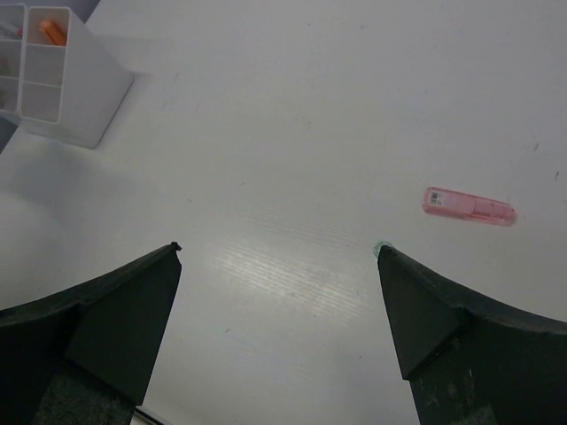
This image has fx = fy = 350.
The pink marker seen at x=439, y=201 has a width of 2.4 centimetres.
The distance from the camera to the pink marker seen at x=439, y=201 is 35.3 centimetres.
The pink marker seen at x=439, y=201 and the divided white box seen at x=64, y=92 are 51.1 centimetres apart.
